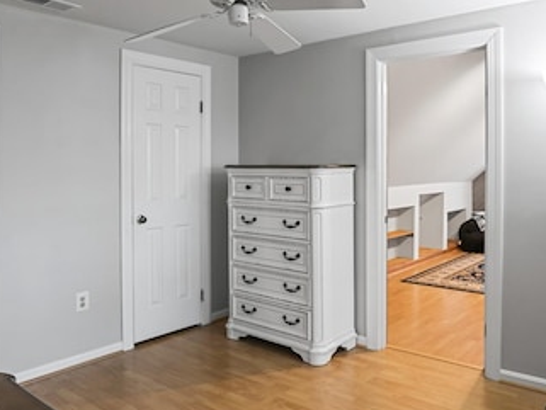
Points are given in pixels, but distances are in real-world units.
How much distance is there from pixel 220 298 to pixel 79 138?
1.80m

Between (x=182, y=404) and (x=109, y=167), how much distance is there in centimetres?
165

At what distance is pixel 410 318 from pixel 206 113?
244cm

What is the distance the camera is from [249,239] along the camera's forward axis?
3.76m

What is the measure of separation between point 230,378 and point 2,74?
2.29 meters

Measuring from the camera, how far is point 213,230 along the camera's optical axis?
431 cm

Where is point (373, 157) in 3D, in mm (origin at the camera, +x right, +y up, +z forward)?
(730, 348, 3495)

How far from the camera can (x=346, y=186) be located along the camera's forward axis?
11.6ft

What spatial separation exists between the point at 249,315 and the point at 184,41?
214 cm

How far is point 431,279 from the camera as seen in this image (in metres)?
5.51

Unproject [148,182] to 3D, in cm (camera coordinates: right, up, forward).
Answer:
(-91, 18, 379)

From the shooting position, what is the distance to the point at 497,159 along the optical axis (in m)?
2.88

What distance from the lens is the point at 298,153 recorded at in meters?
3.97

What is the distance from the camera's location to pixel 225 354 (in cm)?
359

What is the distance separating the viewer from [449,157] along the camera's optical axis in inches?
270

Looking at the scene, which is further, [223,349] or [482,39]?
[223,349]

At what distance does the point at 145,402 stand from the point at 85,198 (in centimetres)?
138

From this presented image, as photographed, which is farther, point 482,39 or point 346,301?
point 346,301

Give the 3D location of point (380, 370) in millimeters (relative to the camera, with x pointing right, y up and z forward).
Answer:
(706, -1059, 3235)

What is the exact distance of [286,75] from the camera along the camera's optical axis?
3.99m
